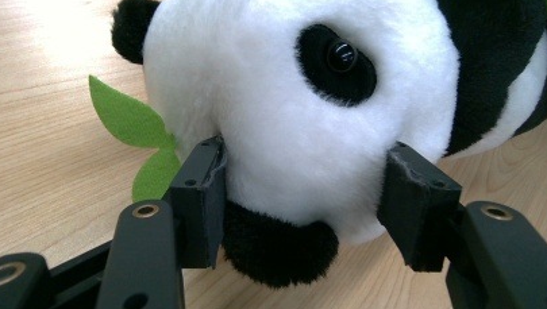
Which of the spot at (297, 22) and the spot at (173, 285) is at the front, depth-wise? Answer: the spot at (173, 285)
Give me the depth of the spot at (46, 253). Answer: 11.6 cm
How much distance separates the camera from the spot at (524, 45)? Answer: 10.0 cm
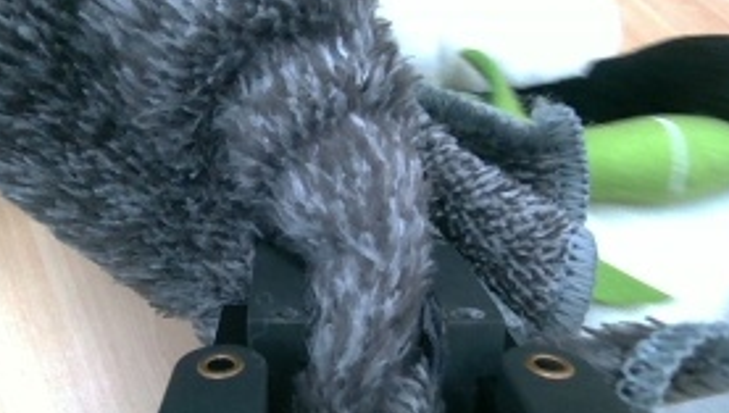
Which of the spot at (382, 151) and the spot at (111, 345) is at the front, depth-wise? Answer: the spot at (382, 151)
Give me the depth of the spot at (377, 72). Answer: 8.9 cm
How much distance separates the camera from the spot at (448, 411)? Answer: 7.6 cm
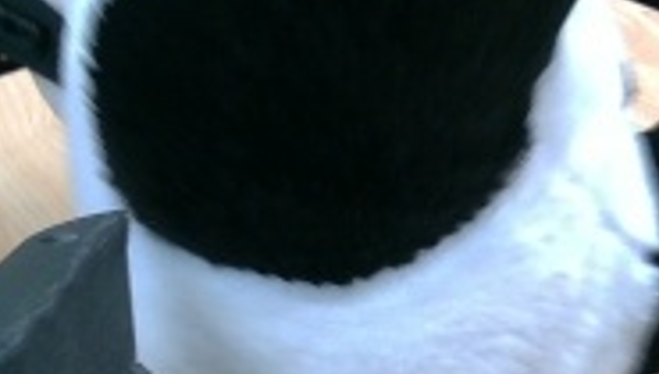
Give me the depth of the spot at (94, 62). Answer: 13.7 cm
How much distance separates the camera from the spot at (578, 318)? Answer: 14.1 cm
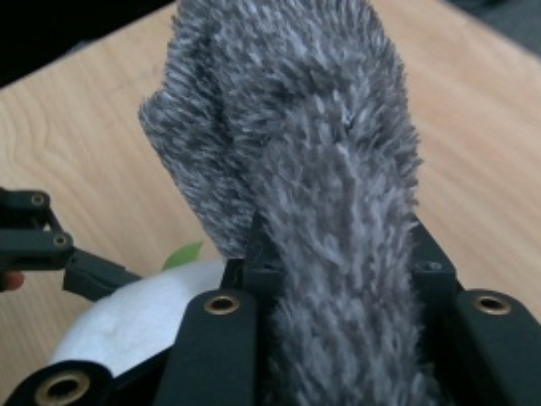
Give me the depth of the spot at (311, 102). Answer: 9.0 cm
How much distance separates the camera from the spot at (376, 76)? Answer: 9.2 cm
